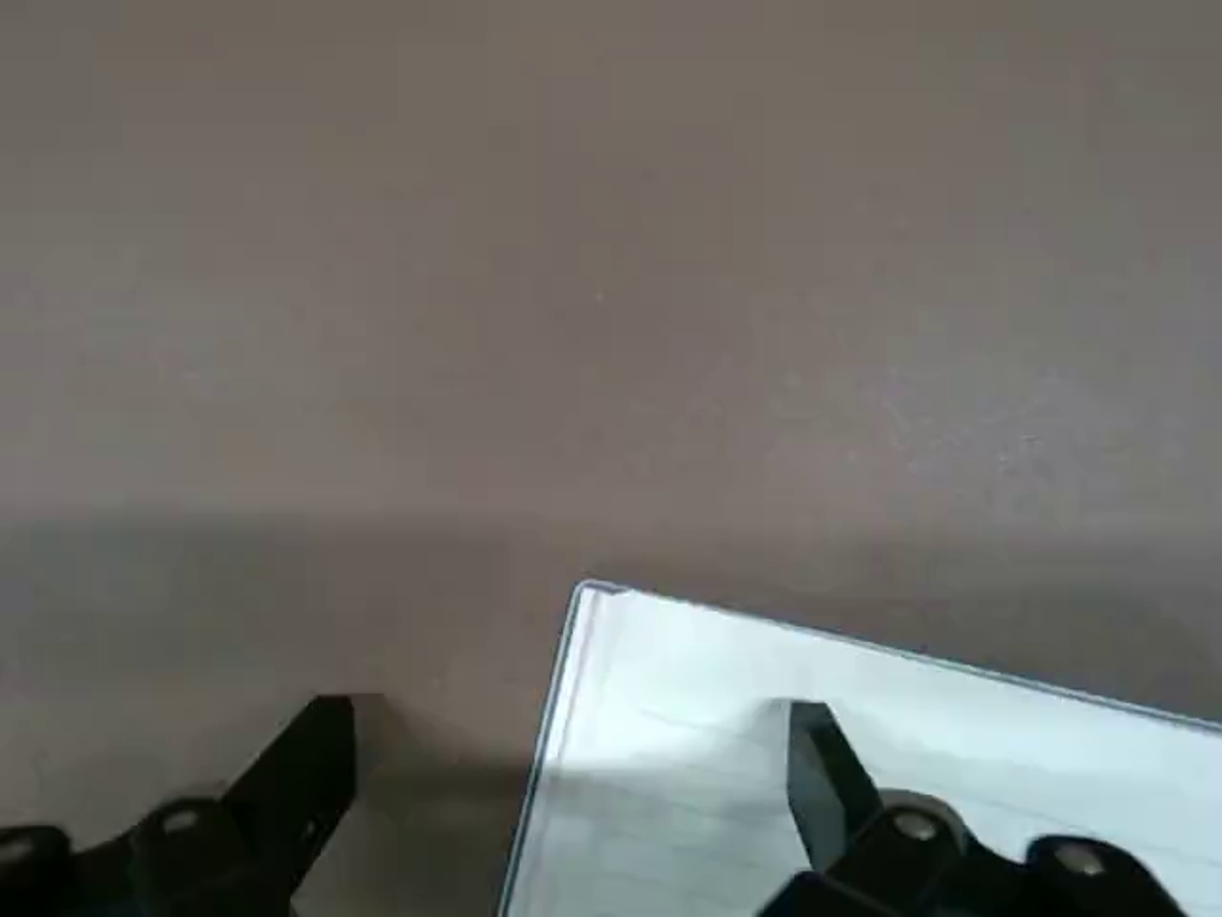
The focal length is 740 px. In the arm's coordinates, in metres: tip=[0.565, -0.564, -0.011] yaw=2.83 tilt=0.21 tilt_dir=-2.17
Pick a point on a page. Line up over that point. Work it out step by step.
Page: at (688, 725)
Spot straight below the gripper: (575, 709)
Offset right in the image ≈ 0.022 m
Offset up in the image ≈ 0.001 m
Image right, in the arm's axes = (cos(yaw), sin(yaw)) = (cos(2.83), sin(2.83)) = (-0.952, 0.307)
Image up, in the arm's axes = (-sin(yaw), cos(yaw)) = (-0.307, -0.952)
Move = offset right * image right + offset up * image up = 0.022 * (-0.952, 0.307) + 0.001 * (-0.307, -0.952) = (-0.021, 0.006) m
New position = tip + move = (0.565, -0.564) + (-0.021, 0.006) = (0.544, -0.558) m
Length of the move = sqrt((-0.021)^2 + 0.006^2) = 0.022 m
Lined up before the move (within 0.02 m)? 0.022 >= 0.02, so no
